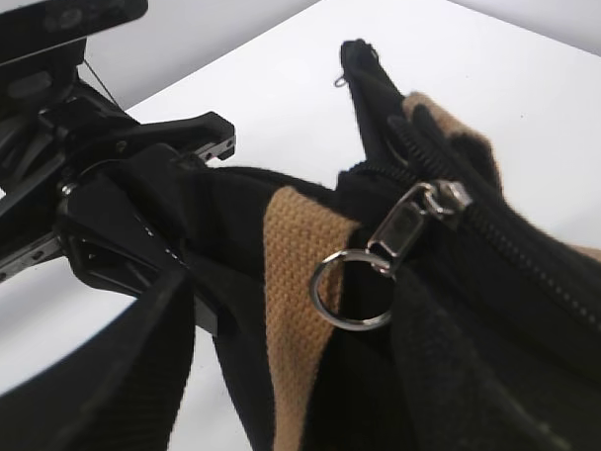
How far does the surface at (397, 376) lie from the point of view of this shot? approx. 0.120m
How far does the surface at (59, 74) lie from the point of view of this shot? approx. 0.207m
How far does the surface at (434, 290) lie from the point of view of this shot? approx. 0.102m
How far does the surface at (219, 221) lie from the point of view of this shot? approx. 0.149m
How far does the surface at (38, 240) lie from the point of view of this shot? approx. 0.184m
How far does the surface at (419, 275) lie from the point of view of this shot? approx. 0.105m
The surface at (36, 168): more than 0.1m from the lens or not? yes
